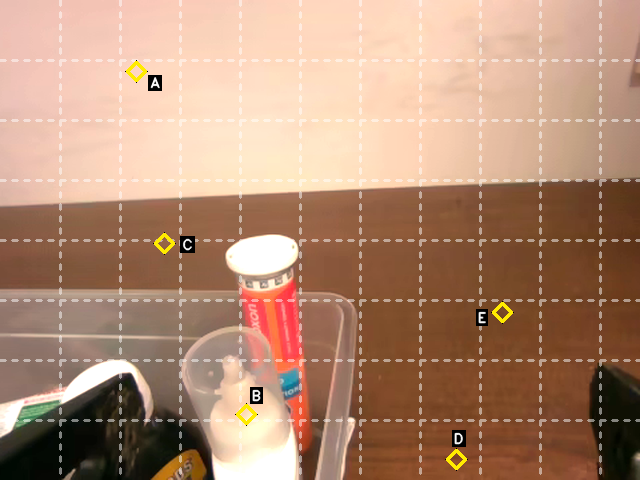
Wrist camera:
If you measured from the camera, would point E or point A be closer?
point E
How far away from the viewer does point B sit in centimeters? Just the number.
15.2
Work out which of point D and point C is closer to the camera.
point D
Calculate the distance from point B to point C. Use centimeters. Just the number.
42.0
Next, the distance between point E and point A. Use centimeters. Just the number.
52.9
